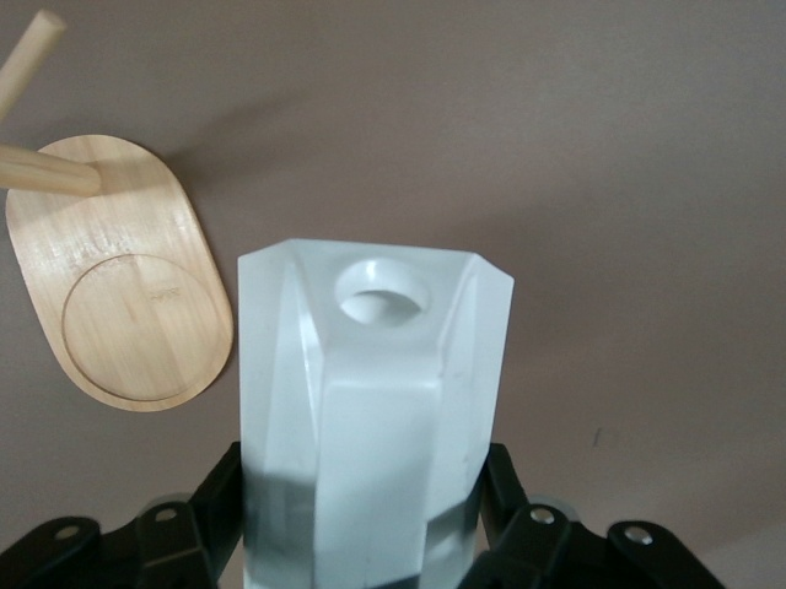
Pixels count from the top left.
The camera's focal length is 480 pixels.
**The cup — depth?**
4.5 in.

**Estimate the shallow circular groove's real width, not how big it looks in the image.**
4.5 in.

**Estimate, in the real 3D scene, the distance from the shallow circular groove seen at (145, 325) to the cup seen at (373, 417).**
13.0 in.

